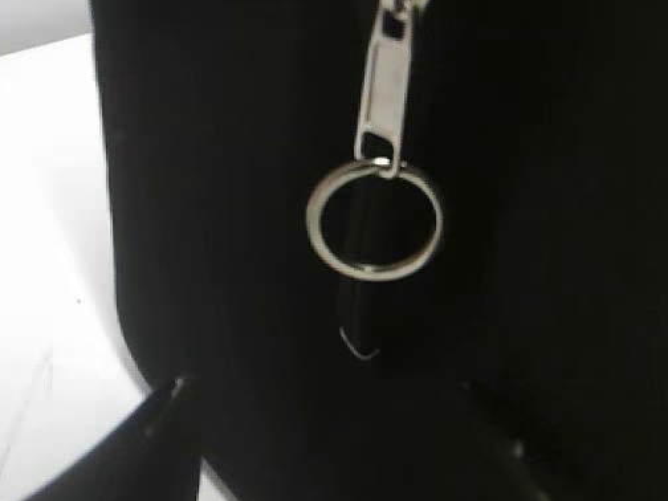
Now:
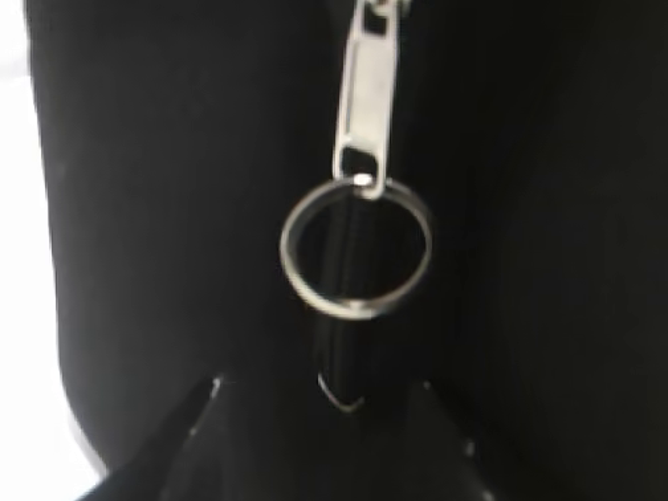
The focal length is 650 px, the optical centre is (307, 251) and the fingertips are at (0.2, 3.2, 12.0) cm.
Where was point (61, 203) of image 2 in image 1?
[119, 164]
